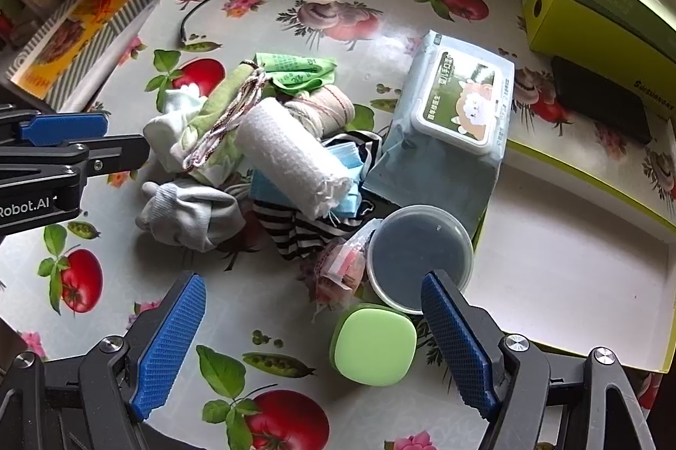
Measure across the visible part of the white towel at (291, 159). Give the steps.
Real size ≈ 4.3 cm
Edge pixels: (271, 181), (313, 137)
Size in the image = √((313 − 271)² + (181 − 137)²) = 61 px
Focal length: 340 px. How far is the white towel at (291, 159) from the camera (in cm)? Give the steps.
Distance = focal length × real size / size in the image = 340 × 4.3 / 61 = 24.0 cm
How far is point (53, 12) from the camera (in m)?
0.456
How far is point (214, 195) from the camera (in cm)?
25.5
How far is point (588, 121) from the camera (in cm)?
28.5
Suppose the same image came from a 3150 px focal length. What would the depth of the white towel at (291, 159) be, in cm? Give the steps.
Distance = focal length × real size / size in the image = 3150 × 4.3 / 61 = 222.0 cm
